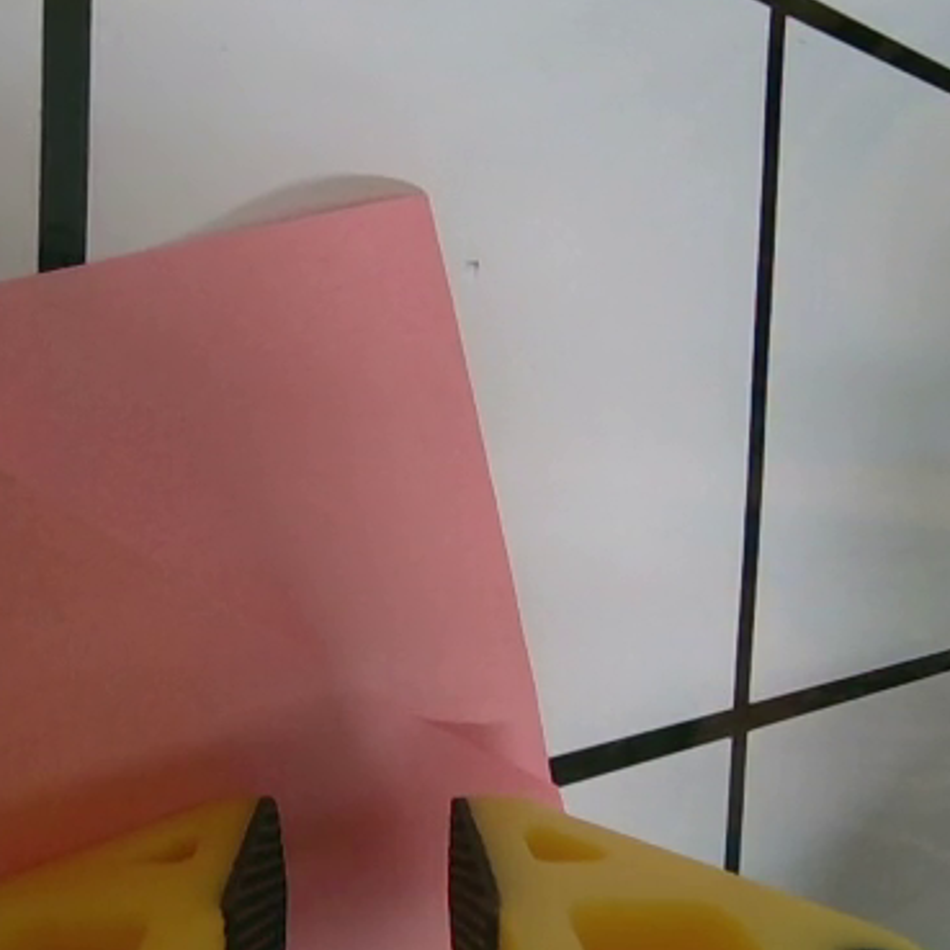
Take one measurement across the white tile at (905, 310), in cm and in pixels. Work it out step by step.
Physical size ≈ 9.5 cm
Edge pixels: (887, 662), (918, 83)
Apparent size = √((918 − 887)² + (662 − 83)²) = 580 px
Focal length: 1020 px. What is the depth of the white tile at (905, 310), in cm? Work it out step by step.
Depth = focal length × physical size / apparent size = 1020 × 9.5 / 580 = 16.7 cm
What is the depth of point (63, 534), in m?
0.082
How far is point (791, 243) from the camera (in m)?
0.143
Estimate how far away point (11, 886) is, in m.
0.072
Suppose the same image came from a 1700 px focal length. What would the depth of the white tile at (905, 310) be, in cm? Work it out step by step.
Depth = focal length × physical size / apparent size = 1700 × 9.5 / 580 = 27.8 cm
